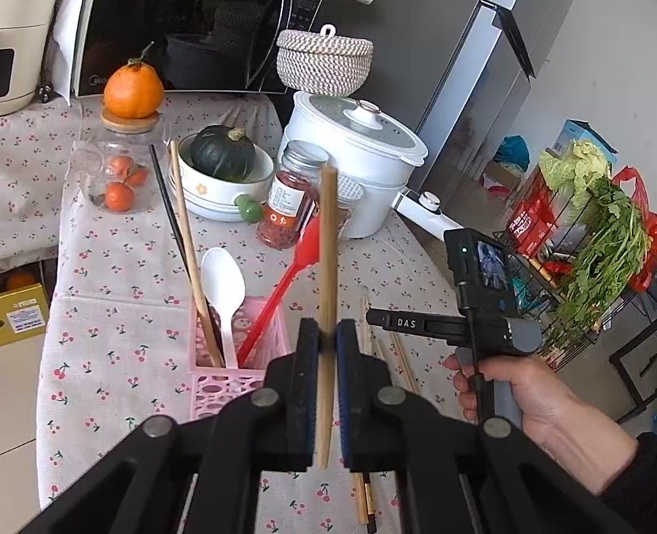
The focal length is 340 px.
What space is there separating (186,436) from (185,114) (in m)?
0.641

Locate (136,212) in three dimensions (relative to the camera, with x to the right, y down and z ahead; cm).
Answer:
(-26.4, -7.1, 41.4)

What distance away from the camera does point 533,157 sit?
2.340 m

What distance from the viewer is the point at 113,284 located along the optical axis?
12.83 inches

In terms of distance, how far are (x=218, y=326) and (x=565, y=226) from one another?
572 millimetres

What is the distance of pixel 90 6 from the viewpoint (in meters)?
0.266

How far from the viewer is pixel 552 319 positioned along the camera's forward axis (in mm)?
531

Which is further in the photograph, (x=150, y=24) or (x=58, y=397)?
(x=150, y=24)

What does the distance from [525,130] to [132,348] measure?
2.937 metres

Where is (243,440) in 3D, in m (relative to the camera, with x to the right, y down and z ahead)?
(-0.017, 0.036, 0.063)

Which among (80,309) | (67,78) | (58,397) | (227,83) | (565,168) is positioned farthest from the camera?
(227,83)

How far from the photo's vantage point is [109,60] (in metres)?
0.351

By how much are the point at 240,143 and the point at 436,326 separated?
0.359m

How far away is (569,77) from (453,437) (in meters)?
3.067

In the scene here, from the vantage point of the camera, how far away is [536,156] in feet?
7.551

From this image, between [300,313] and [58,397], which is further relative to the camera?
[300,313]

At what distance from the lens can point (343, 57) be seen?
46.1 cm

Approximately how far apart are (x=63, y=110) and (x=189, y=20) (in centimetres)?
24.6

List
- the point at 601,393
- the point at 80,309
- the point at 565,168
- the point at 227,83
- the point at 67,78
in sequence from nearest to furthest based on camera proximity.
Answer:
the point at 80,309 < the point at 67,78 < the point at 565,168 < the point at 227,83 < the point at 601,393

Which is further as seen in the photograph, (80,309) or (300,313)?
(300,313)

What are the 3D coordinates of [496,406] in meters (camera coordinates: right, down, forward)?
(0.134, 0.114, 0.236)

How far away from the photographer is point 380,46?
0.673 meters

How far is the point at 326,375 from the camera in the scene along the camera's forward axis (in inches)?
5.05
